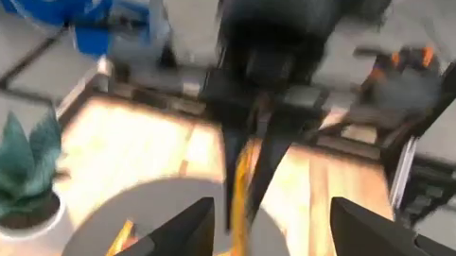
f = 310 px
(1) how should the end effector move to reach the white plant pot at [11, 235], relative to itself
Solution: 0.324 m to the left, 0.178 m down, 0.248 m forward
